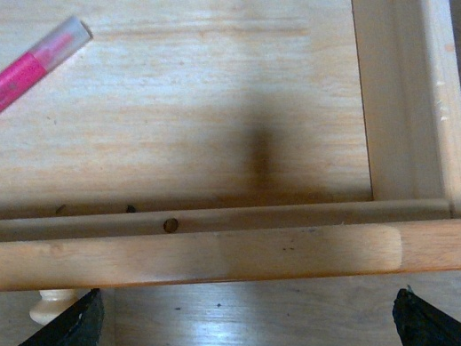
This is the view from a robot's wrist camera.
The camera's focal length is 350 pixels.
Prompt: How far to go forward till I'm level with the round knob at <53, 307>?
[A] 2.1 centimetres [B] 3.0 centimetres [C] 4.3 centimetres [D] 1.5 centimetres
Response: [C] 4.3 centimetres

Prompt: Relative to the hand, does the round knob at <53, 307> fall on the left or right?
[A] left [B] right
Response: [A] left

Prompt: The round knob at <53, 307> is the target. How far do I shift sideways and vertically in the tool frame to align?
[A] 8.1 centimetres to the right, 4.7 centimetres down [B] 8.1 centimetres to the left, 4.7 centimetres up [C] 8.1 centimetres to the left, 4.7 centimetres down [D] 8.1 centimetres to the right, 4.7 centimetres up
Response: [C] 8.1 centimetres to the left, 4.7 centimetres down

